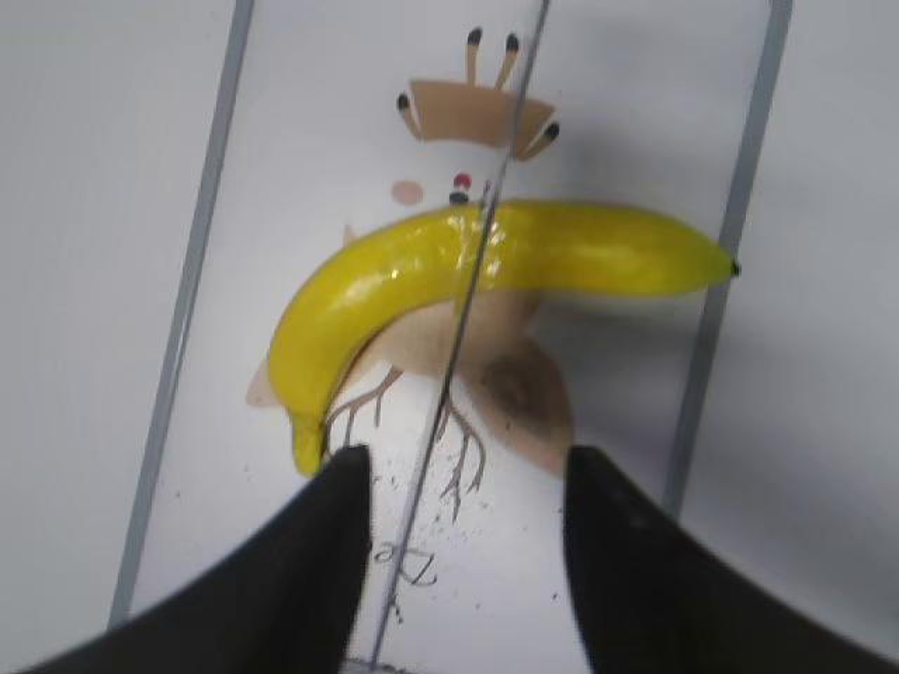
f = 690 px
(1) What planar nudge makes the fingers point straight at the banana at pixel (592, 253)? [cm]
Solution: 4.7 to the right and 0.6 up
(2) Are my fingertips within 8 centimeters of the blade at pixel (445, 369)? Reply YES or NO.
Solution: NO.
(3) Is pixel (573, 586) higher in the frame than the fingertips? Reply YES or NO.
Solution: NO.
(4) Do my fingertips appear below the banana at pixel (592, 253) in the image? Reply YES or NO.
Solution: YES.
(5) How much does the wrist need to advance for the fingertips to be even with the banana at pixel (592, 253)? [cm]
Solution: 14.0
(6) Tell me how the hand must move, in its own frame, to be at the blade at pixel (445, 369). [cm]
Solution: 0.7 to the left, 4.9 down and 15.9 forward
